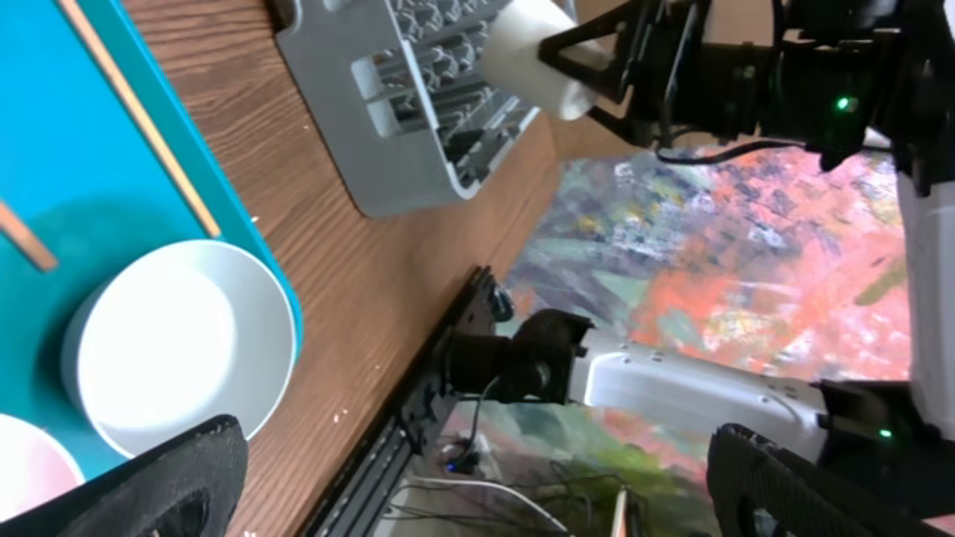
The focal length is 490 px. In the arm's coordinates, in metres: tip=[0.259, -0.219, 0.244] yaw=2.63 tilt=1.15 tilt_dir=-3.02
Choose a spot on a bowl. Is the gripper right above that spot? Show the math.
Bowl: pixel (176, 357)
Spot straight below the gripper: left of the image
Gap right in the image ≈ 0.085 m
Gap up in the image ≈ 0.000 m
Image right, in the arm's axes = (cos(yaw), sin(yaw)) = (cos(2.63), sin(2.63)) = (-0.872, 0.490)
Image up, in the arm's axes = (-sin(yaw), cos(yaw)) = (-0.490, -0.872)
Move = gap right × image right + gap up × image up = 0.085 × (-0.872, 0.490) + 0.000 × (-0.490, -0.872) = (-0.074, 0.042) m
Target = tip + move = (0.259, -0.219) + (-0.074, 0.042) = (0.185, -0.177) m
Length of the move = √((-0.074)² + 0.042²) = 0.085 m
Lined up (within 0.02 m)? 0.085 ≥ 0.02, so no
